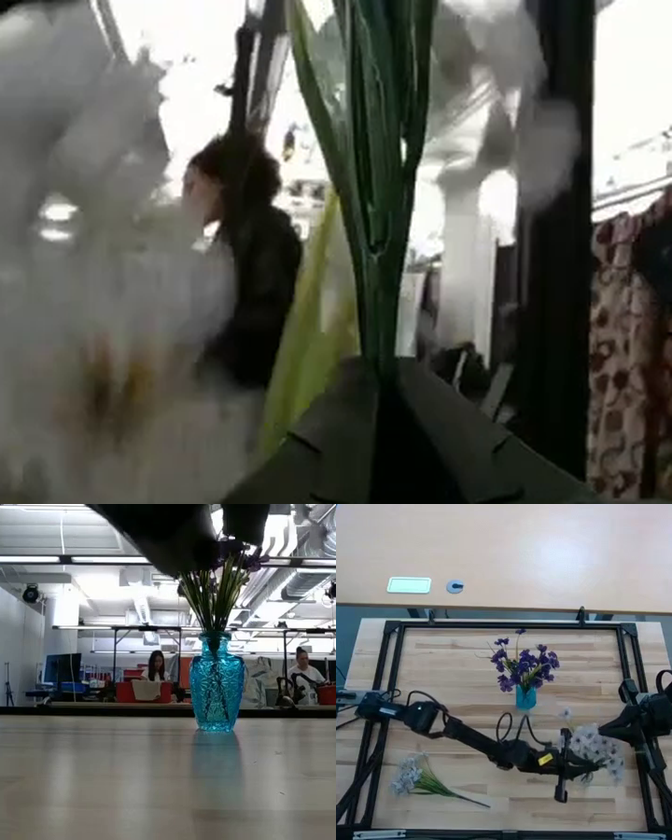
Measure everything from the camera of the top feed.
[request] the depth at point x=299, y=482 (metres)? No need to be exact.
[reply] about 0.06 m
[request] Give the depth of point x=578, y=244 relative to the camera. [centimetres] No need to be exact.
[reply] about 33 cm
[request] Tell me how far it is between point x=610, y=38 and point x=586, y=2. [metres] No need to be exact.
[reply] about 2.72 m
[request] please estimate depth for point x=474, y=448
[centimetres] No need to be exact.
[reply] about 7 cm
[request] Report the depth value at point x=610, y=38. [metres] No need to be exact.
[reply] about 2.73 m
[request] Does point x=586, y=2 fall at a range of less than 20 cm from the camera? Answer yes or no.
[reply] no
